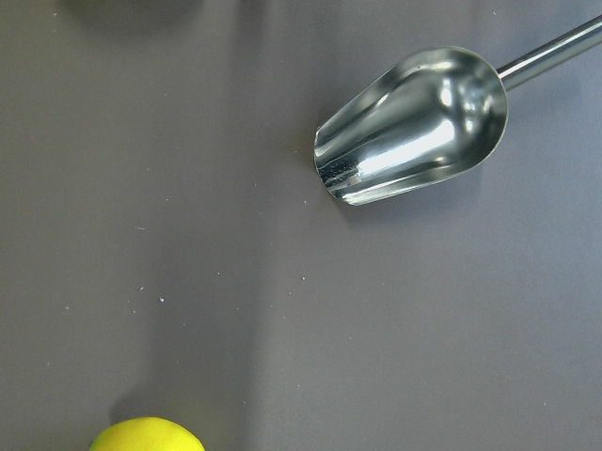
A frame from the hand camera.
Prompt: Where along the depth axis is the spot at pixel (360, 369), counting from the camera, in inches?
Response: Somewhere near 13.9 in.

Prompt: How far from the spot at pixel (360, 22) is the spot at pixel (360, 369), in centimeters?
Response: I get 28.9 cm.

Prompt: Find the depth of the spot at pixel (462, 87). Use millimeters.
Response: About 329 mm.

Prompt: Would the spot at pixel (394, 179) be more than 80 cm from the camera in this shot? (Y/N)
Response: N

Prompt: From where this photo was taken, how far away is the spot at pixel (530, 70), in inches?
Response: 12.7 in or so.

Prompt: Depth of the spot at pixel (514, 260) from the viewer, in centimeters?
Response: 35.3 cm from the camera.

